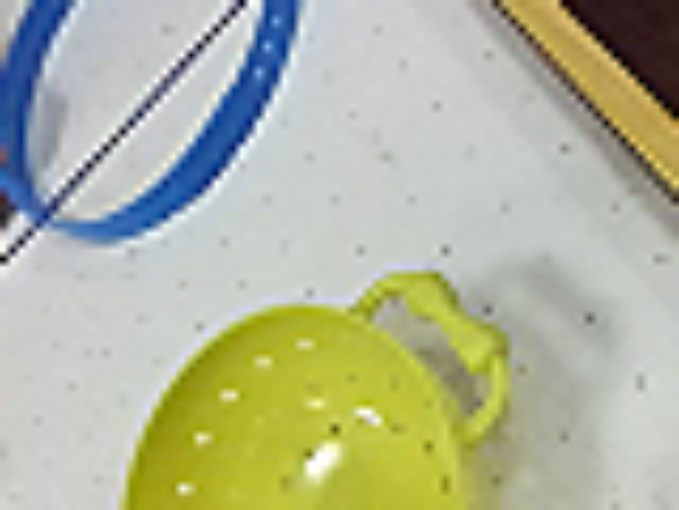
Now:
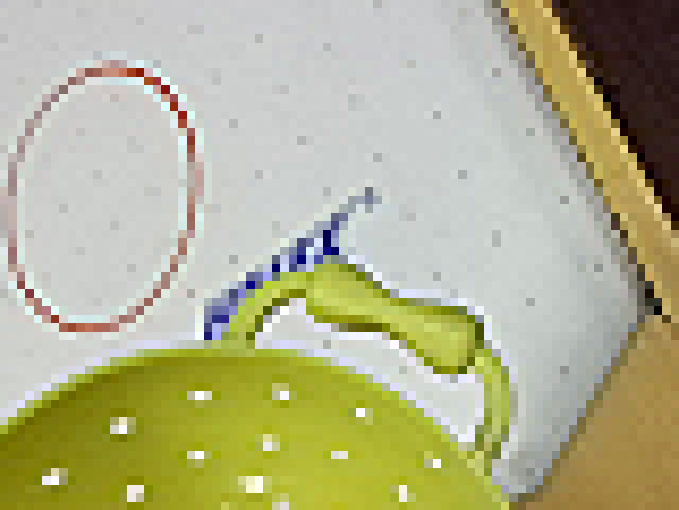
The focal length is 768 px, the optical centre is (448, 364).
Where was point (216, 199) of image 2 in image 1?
out of view
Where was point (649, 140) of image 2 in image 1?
out of view
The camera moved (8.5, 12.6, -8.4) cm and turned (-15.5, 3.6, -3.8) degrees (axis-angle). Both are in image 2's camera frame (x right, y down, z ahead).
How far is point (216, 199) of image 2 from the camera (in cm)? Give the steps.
Same point in image 1: out of view, so can't triangulate
Estimated depth ≈ 31.3 cm
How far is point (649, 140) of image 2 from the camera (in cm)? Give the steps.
Same point in image 1: out of view, so can't triangulate
Estimated depth ≈ 100.5 cm
